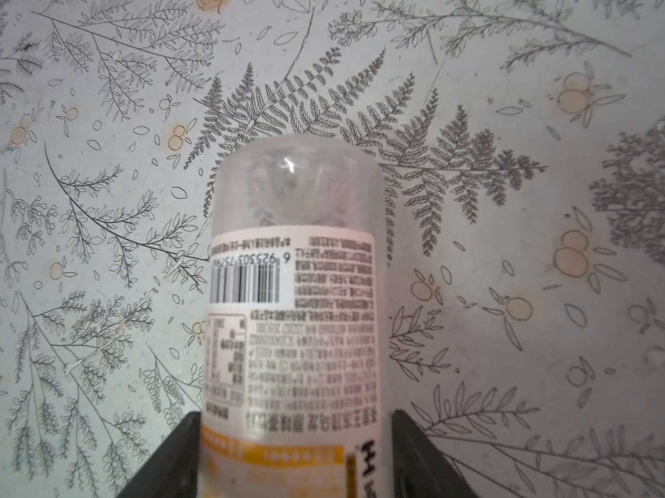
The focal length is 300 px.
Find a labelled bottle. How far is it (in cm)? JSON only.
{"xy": [297, 456], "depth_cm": 6.7}
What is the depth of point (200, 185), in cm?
15.2
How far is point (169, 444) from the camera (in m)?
0.078
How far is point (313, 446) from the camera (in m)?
0.068
